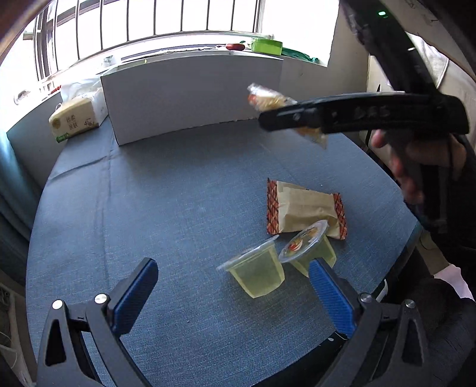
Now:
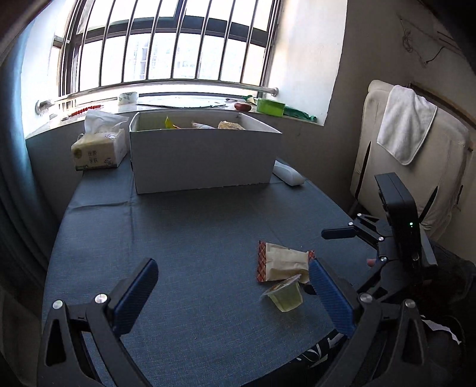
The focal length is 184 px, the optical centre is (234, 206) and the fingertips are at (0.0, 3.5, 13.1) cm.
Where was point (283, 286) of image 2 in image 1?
[306, 248]
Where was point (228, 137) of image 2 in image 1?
[219, 75]
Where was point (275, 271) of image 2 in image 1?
[292, 218]
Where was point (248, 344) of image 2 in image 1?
[263, 325]
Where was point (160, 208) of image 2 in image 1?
[142, 155]
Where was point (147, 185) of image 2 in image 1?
[129, 134]
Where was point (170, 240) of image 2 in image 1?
[153, 188]
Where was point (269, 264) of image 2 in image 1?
[283, 209]
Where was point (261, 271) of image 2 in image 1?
[272, 219]
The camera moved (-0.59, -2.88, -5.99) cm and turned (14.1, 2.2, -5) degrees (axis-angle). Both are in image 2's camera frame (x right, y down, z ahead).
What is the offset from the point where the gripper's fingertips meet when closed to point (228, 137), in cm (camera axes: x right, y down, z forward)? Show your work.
In image 1: (219, 75)
Lens distortion: too large to triangulate
Depth ~ 30.6 cm
Right of the camera ~ -1.1 cm
Down from the camera ~ -12.0 cm
Offset = (right, down, depth) - fingertips = (-1.1, -12.0, 30.6) - (0.0, 3.5, 13.1) = (-1.1, -15.5, 17.5) cm
Between the fingers? no
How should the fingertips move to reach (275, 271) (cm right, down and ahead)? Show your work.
In image 1: (292, 218)
Lens distortion: too large to triangulate
Depth ~ 21.1 cm
Right of the camera ~ 5.0 cm
Down from the camera ~ 7.9 cm
Offset = (right, down, depth) - fingertips = (5.0, 7.9, 21.1) - (0.0, 3.5, 13.1) = (5.0, 4.4, 8.0) cm
Between the fingers? no
